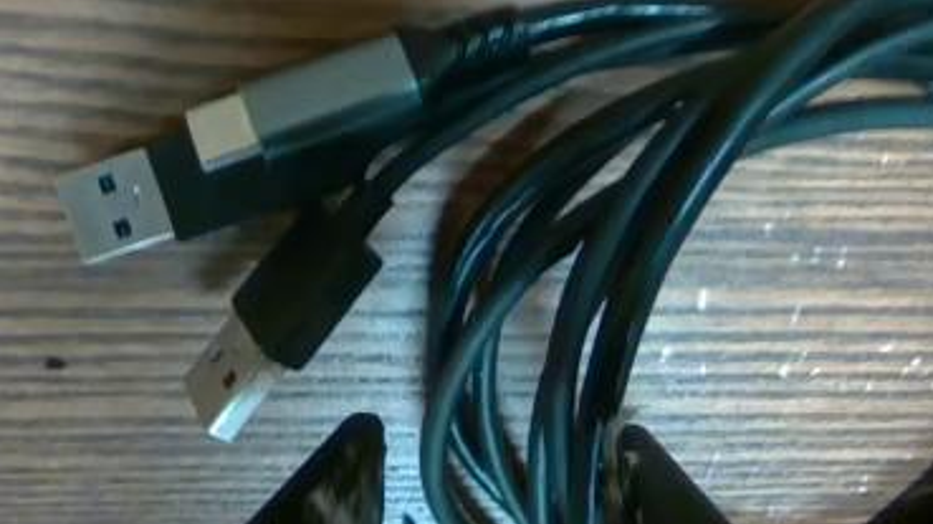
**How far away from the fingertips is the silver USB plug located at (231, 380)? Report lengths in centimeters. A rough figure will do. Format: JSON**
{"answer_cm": 4}

